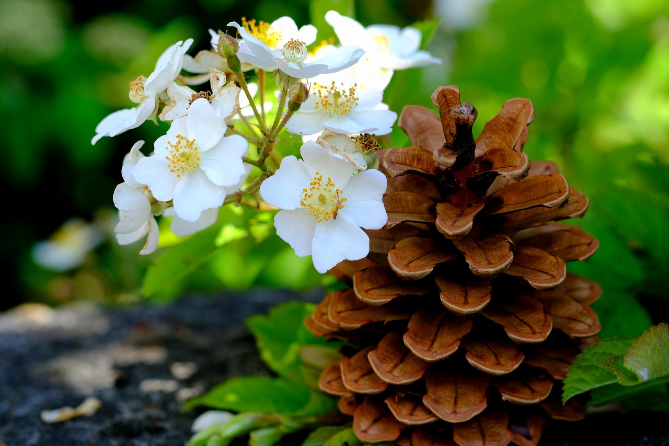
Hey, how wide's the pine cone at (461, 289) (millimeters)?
75 millimeters.
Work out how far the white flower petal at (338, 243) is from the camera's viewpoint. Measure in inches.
8.5 inches.
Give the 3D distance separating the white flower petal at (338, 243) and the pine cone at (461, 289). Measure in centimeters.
3.8 centimeters.
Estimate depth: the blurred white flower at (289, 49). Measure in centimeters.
22.0 centimeters.
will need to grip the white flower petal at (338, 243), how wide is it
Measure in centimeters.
1.5 centimeters.
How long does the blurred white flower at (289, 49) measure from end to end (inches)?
1.4 inches.
